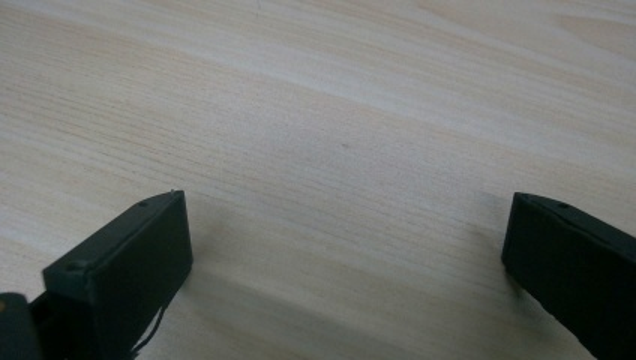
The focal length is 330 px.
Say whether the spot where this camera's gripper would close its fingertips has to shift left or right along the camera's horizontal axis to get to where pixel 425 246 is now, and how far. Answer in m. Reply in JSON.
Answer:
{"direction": "right", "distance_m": 0.024}

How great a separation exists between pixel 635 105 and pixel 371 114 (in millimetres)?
97

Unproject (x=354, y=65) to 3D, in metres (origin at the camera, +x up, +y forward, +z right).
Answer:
(0.043, 0.123, 0.014)

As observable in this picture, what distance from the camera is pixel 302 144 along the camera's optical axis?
0.365 feet

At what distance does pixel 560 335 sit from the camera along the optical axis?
0.092m

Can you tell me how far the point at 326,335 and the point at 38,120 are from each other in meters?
0.122

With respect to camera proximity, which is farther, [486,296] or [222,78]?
[222,78]

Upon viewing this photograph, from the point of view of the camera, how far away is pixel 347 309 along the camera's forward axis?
0.306 feet

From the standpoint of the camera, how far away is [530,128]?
115 millimetres

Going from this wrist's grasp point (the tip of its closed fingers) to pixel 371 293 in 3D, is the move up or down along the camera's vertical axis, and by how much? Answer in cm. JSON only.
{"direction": "down", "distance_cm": 2.7}

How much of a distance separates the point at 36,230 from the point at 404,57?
0.138 meters

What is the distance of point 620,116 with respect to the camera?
11.7 centimetres

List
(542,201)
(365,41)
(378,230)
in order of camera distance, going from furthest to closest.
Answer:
(365,41) → (378,230) → (542,201)

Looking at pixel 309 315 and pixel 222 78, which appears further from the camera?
pixel 222 78

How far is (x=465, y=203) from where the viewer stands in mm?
105

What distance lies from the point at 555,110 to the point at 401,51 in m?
0.060

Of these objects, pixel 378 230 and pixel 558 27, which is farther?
pixel 558 27

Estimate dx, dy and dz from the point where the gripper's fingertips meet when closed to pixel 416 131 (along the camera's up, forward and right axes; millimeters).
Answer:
(23, 1, 26)

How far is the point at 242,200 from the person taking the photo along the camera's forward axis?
0.104m

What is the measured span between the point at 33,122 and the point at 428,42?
148 millimetres

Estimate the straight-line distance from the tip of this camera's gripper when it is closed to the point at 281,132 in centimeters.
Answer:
3.1

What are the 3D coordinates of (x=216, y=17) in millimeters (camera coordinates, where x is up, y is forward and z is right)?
(66, 131, -41)

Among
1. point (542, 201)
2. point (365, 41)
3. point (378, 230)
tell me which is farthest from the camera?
point (365, 41)

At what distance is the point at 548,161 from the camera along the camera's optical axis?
0.362ft

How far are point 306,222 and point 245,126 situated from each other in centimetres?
4.0

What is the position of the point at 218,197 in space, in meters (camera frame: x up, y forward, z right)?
(-0.006, 0.105, -0.032)

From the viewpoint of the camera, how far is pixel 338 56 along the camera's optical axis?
0.409 feet
